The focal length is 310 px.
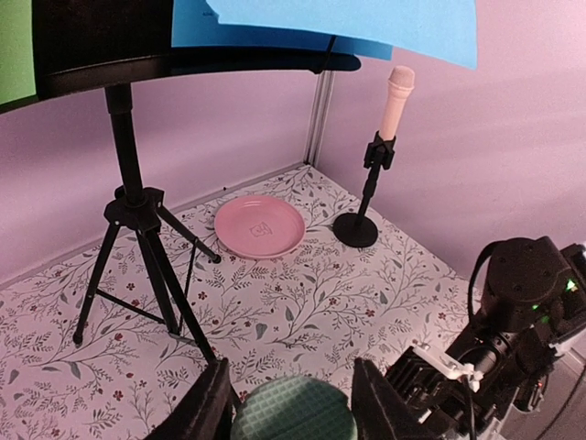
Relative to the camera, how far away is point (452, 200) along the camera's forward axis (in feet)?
2.200

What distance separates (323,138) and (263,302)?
55.9 cm

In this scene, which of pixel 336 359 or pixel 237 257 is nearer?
pixel 336 359

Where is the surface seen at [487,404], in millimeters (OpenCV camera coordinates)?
(154, 147, 179)

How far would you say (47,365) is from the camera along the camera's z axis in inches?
14.60

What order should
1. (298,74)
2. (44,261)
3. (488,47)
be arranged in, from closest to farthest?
(488,47), (44,261), (298,74)

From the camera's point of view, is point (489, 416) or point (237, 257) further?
point (237, 257)

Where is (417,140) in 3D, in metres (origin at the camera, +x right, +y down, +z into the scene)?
(0.305, -0.180, 0.690)

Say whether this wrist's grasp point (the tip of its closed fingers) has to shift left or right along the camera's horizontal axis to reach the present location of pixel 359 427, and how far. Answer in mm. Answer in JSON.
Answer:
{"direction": "right", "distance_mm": 21}

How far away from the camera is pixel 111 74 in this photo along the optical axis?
161 millimetres

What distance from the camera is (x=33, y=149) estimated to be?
41.2cm

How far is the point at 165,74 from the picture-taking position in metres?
0.171

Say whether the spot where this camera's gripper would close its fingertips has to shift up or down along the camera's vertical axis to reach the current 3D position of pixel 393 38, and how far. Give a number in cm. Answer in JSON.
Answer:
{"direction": "up", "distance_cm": 15.4}

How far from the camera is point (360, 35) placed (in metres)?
0.143

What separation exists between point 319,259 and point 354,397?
564 millimetres

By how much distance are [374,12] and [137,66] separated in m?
0.147

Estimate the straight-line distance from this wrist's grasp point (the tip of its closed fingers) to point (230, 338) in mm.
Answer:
432

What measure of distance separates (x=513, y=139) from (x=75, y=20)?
2.286ft

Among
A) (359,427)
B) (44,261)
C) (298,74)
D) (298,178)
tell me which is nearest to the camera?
(359,427)

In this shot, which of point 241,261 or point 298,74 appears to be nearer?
point 241,261

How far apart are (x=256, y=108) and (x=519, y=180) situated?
0.624 m

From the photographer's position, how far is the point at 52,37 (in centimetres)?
13.3

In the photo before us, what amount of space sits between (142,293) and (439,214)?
68.6 cm

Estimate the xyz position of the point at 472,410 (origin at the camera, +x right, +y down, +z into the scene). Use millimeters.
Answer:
(139, 148, 179)

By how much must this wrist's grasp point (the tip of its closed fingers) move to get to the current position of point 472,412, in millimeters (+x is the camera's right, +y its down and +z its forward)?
(141, 99, 86)

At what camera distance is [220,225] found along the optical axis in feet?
2.156

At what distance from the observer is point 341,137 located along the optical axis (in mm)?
864
